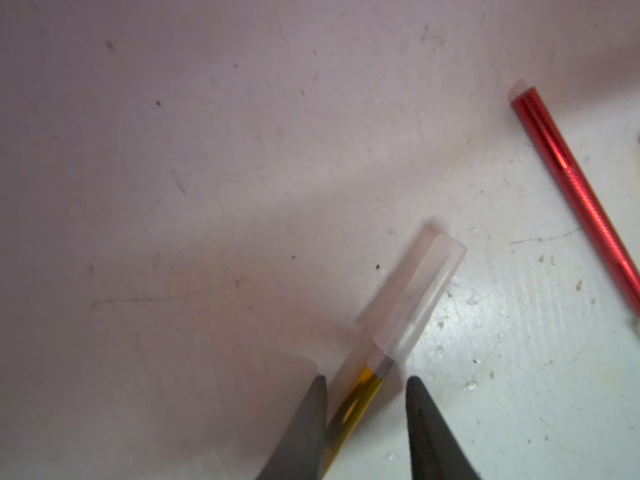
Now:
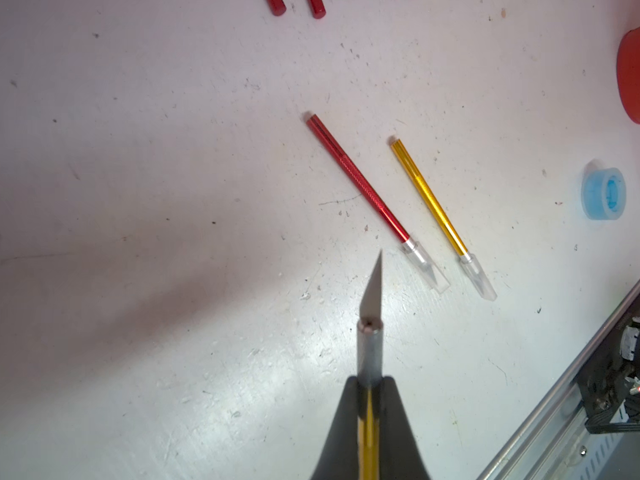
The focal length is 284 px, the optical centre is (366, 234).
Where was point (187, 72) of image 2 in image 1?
[338, 17]
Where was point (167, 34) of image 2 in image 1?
out of view
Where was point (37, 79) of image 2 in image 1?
[138, 38]
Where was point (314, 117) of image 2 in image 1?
[530, 92]
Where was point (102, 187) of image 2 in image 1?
[211, 205]
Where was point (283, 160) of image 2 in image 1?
[465, 167]
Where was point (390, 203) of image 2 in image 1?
[625, 245]
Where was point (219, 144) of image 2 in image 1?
[374, 139]
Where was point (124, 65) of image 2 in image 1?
[250, 9]
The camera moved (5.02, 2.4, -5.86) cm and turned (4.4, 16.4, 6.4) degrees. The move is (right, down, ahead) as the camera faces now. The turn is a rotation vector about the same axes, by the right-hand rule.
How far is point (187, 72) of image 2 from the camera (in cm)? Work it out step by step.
In image 1: (338, 17)
Lens distortion: small, but non-square pixels can throw off triangulation
Estimated depth ≈ 14.1 cm
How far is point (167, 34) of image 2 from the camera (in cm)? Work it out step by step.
In image 1: out of view, so can't triangulate
Estimated depth ≈ 13.7 cm
